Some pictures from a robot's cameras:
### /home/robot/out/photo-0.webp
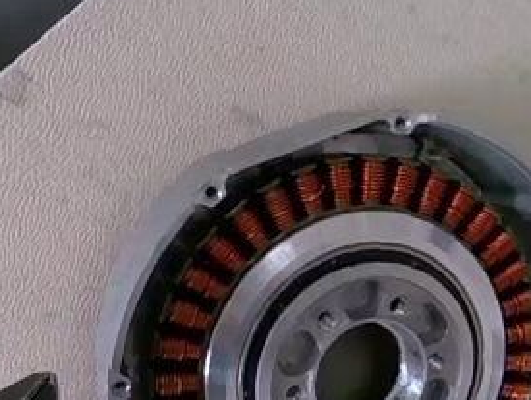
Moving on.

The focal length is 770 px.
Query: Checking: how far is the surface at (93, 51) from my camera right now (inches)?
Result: 5.3 inches
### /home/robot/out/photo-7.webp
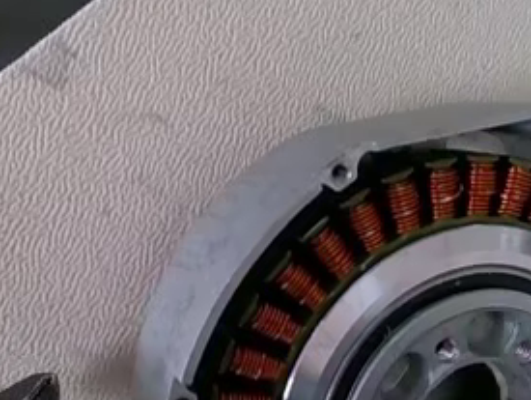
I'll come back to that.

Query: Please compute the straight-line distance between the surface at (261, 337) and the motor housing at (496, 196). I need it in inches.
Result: 1.4 inches
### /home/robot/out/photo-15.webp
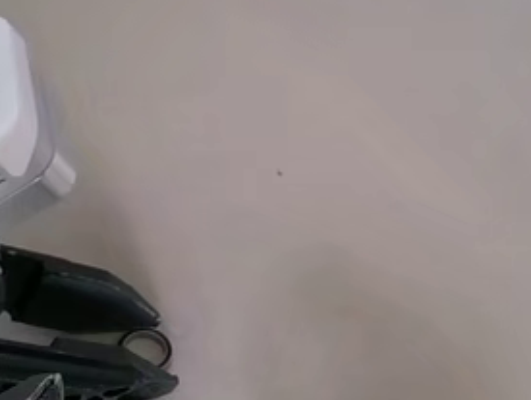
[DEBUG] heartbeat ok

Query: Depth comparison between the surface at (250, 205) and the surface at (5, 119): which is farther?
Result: the surface at (250, 205)
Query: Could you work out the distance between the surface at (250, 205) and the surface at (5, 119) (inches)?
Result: 6.8 inches
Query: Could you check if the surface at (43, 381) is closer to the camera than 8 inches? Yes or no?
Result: yes
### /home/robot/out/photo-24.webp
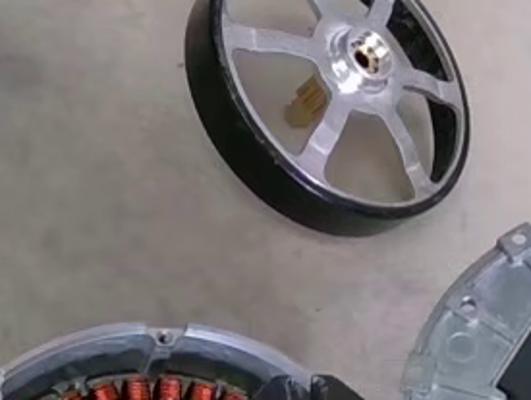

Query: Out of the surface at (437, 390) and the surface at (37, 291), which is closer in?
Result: the surface at (437, 390)
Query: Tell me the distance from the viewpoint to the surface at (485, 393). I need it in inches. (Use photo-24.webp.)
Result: 5.6 inches
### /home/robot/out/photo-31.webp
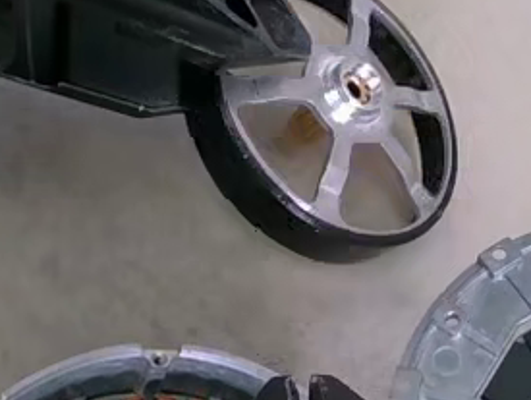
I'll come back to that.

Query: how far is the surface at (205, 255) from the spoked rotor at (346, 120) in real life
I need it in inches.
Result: 2.0 inches
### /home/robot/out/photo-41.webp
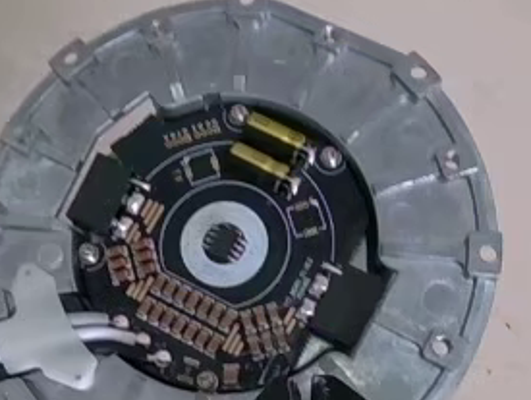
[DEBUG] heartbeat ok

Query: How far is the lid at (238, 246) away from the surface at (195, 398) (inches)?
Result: 1.1 inches
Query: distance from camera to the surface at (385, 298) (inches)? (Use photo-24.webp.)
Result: 7.8 inches
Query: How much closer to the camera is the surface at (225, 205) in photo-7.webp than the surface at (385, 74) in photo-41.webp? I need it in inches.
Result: 0.9 inches
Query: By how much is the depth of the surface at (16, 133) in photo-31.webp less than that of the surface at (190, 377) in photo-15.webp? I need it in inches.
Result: 2.3 inches
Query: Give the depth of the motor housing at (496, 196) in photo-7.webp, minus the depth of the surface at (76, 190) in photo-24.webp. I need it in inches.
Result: -3.4 inches
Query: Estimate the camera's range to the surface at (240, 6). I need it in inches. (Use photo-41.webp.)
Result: 5.3 inches
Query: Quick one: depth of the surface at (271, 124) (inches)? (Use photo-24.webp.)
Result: 7.7 inches
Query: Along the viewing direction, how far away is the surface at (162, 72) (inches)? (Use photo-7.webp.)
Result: 4.3 inches
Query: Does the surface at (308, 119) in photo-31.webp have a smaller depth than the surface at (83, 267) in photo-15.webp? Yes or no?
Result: yes
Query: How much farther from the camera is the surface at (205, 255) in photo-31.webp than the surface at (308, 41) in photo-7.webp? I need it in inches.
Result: 3.2 inches
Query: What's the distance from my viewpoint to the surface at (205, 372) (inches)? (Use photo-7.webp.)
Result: 3.9 inches
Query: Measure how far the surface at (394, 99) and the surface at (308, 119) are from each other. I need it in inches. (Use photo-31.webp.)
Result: 1.2 inches
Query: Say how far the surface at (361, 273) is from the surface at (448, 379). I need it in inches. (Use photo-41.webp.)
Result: 0.9 inches
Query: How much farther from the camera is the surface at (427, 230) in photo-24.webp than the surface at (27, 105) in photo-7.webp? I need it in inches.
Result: 4.5 inches
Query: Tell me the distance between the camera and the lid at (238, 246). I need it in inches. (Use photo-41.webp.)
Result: 5.0 inches
